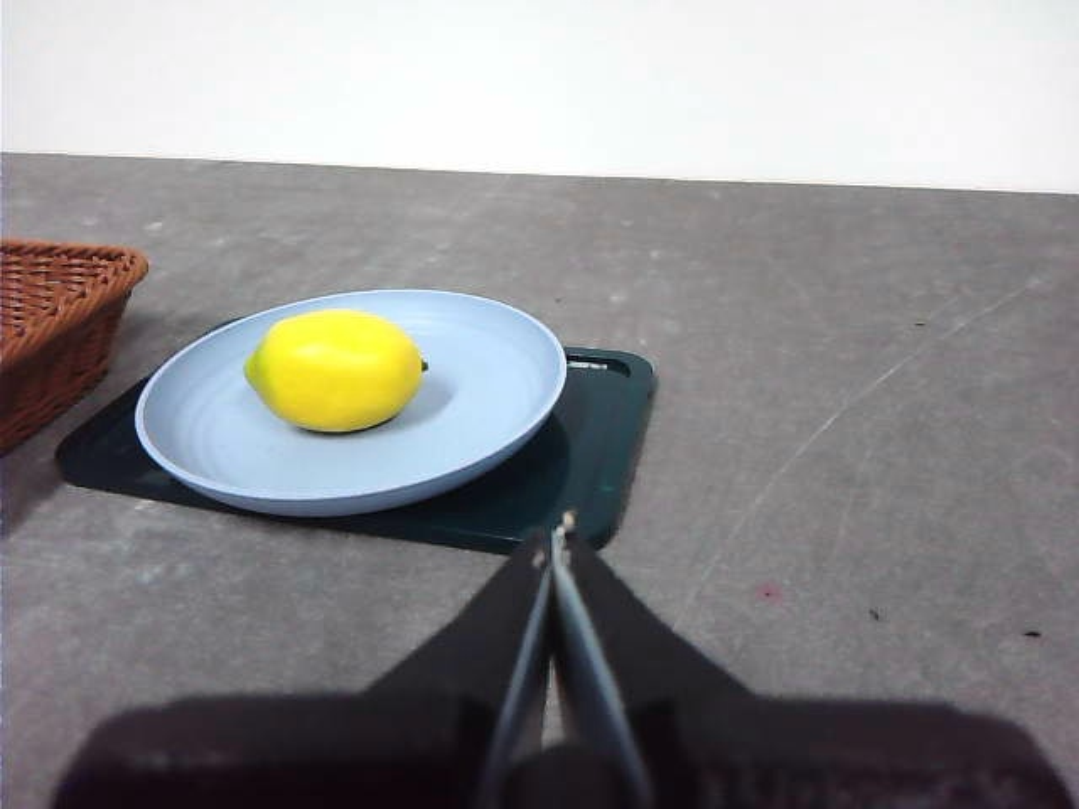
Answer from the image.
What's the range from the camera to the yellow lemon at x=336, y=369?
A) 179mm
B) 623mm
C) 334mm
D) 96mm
C)
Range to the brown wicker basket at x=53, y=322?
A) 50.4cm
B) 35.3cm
B)
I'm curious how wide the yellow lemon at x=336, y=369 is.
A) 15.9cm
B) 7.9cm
B)
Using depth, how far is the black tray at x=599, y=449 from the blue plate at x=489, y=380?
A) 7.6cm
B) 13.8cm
A)
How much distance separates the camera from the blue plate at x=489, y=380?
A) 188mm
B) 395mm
B)
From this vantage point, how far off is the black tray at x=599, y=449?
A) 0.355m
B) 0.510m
A)
